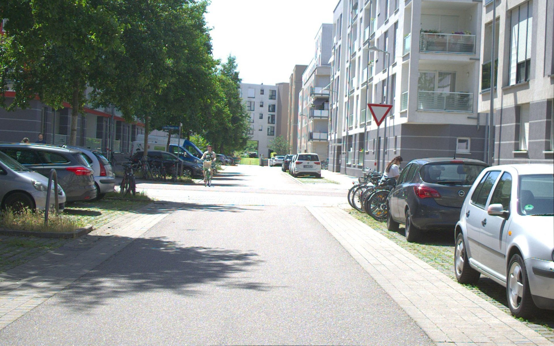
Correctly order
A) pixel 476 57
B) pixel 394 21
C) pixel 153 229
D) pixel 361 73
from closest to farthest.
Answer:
pixel 153 229 → pixel 476 57 → pixel 394 21 → pixel 361 73

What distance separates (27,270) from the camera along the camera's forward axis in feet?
40.7

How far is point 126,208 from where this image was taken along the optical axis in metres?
24.3

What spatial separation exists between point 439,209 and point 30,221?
7.02 m

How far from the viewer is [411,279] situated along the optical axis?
12.0m

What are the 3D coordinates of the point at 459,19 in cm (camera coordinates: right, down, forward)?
(936, -756, 5017)

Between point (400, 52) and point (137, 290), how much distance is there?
44.9 m

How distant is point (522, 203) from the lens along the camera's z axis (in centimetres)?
988

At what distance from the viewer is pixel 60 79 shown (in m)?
29.6

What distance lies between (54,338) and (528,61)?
22.7 metres

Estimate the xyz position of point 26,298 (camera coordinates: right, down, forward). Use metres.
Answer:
(-2.53, 1.30, 10.07)

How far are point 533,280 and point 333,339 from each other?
2.23 meters

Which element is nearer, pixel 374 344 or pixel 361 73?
pixel 374 344

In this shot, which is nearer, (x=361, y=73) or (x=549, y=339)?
(x=549, y=339)

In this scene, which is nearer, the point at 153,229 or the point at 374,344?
the point at 374,344

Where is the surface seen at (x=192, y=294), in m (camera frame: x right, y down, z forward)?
(-0.87, 1.30, 10.39)

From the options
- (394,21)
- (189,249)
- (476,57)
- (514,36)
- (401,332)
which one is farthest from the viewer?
(394,21)

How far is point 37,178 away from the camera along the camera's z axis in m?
19.4

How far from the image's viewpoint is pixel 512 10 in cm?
2961

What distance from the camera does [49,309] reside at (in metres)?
9.21

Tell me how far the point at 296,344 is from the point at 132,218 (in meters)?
14.3

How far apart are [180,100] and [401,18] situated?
13.4 m

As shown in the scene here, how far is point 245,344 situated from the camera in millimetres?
7688
